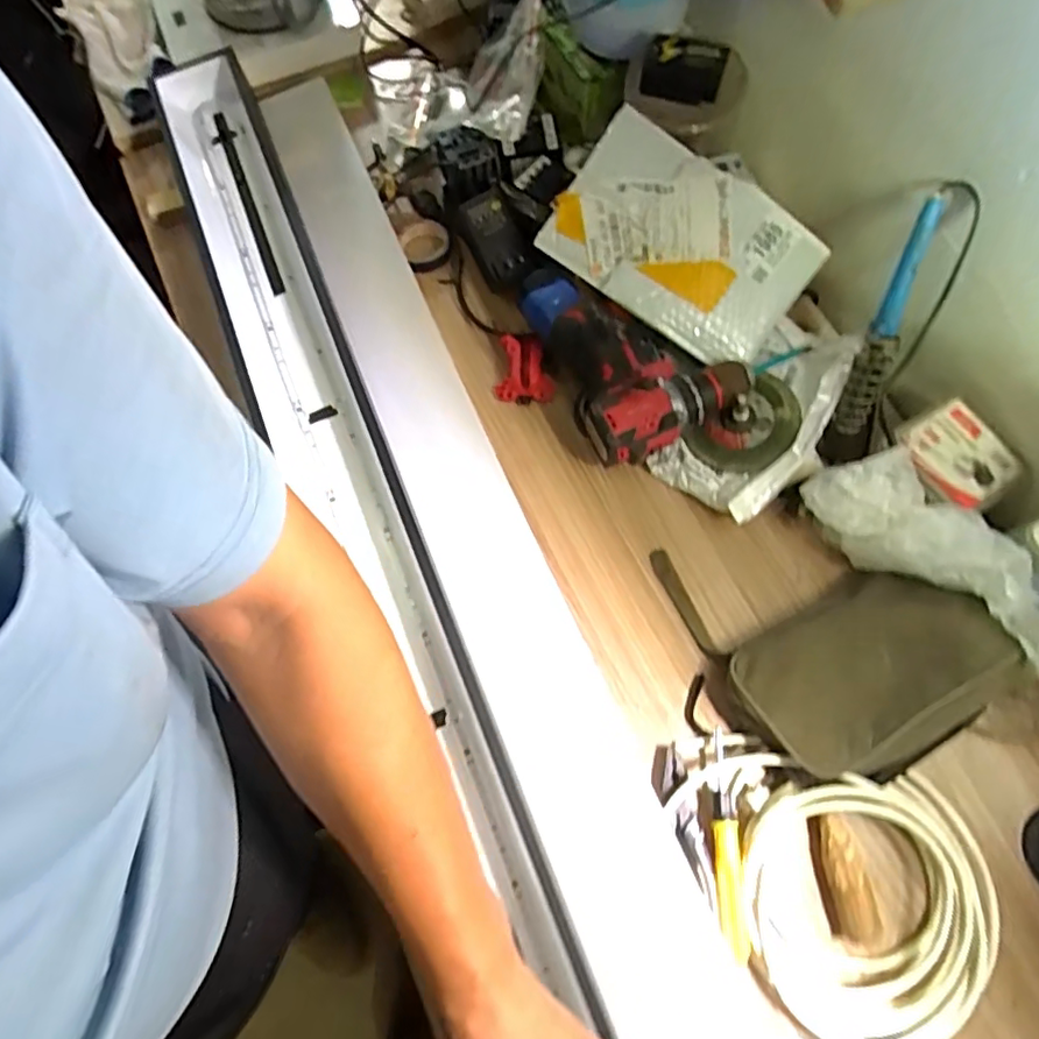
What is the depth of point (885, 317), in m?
0.52
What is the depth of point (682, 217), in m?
0.57
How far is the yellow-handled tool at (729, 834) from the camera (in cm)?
49.5
